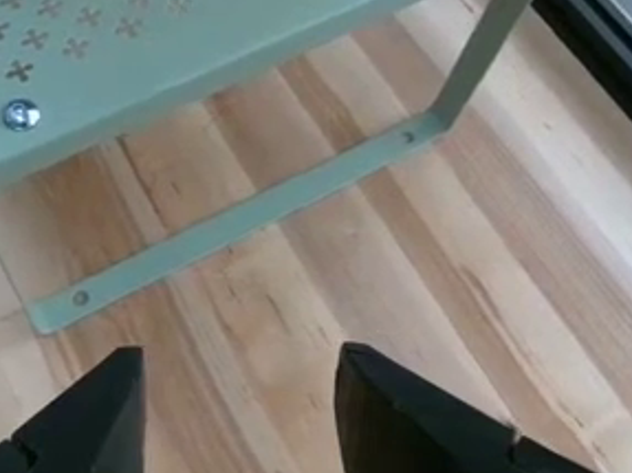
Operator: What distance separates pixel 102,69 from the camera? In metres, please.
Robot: 0.185 metres
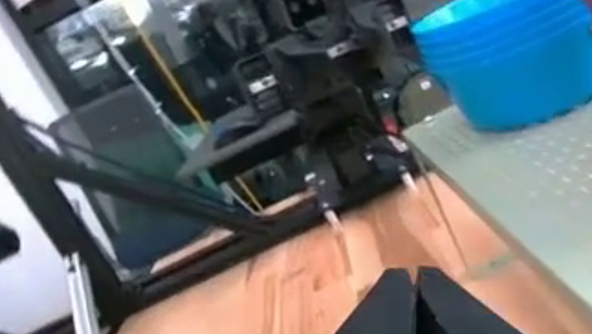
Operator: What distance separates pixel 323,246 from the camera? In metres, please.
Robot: 0.698 metres
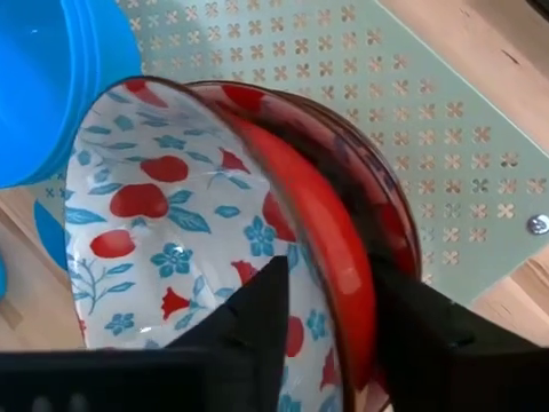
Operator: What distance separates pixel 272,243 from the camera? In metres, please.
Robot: 0.133 metres
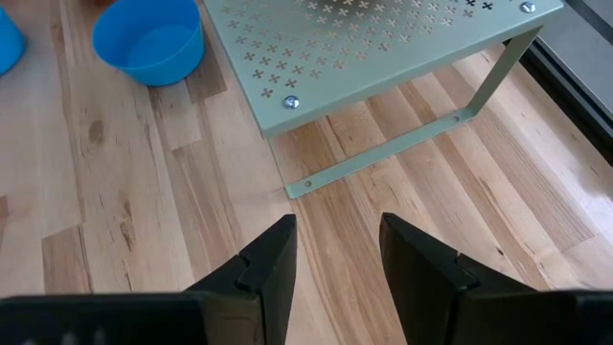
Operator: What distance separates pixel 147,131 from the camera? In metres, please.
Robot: 0.345 metres
